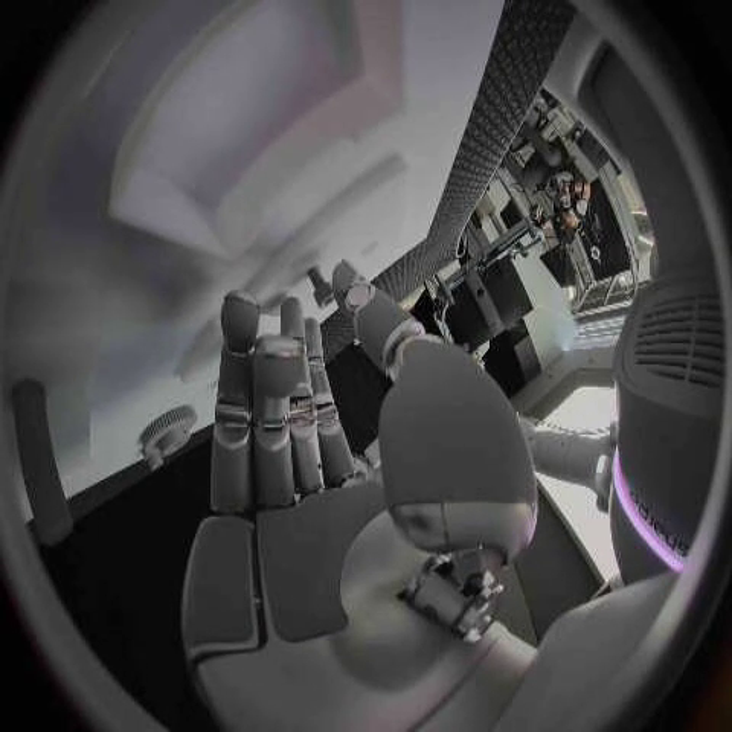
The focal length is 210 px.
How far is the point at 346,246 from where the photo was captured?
131 mm

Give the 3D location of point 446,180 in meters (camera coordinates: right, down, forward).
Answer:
(0.070, -0.122, 0.134)

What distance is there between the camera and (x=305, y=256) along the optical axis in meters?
0.110

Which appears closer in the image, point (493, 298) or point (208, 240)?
point (208, 240)

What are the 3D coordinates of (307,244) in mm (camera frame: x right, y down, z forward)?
(-29, -52, 101)

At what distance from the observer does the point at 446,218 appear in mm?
228

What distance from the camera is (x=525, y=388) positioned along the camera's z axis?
2.922 m

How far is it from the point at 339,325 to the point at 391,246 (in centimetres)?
17.9

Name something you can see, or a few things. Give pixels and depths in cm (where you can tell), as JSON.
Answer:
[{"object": "gear", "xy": [162, 436]}, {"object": "board", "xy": [231, 170], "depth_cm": 4.3}]

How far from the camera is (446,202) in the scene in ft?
0.590

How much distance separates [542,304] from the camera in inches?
98.91

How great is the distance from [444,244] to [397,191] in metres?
0.280

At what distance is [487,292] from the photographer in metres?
1.002

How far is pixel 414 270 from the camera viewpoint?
0.371 m

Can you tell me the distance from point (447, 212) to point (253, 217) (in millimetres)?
232

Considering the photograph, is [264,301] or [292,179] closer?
[292,179]

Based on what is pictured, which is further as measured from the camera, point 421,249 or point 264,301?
point 421,249

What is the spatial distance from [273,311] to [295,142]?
0.102m
